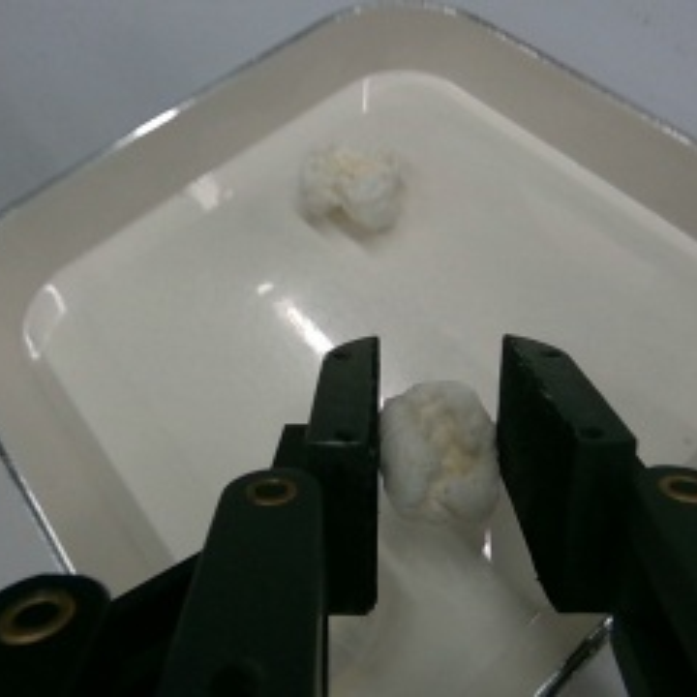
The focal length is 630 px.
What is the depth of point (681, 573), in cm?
5.6
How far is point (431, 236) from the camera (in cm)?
15.3
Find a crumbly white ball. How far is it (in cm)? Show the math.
Position in the image: (437, 431)
Edges: (439, 381), (439, 521)
Span in the image = 521 - 381 = 140 px
Actual span ~ 2.0 cm
Distance = focal length * actual span / span in the image = 630 * 2.0 / 140 = 9.0 cm
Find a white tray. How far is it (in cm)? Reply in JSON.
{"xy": [152, 300], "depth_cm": 15.1}
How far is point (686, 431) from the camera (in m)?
0.122
